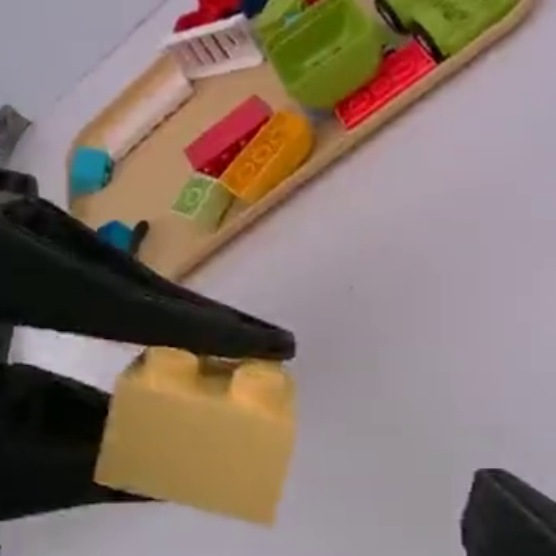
If this photo were flipped vertically, which side of the red brick at (386, 82) would the light green block at (201, 203) appear on, left or right?
Options: left | right
=> left
Would pulling the red brick at (386, 82) to the left bring it closer to the centre of the photo?
Options: no | yes
=> yes
Which is nearer to bumping into the bottom border of the picture: the red brick at (386, 82) or the light green block at (201, 203)?
Options: the red brick | the light green block
=> the light green block
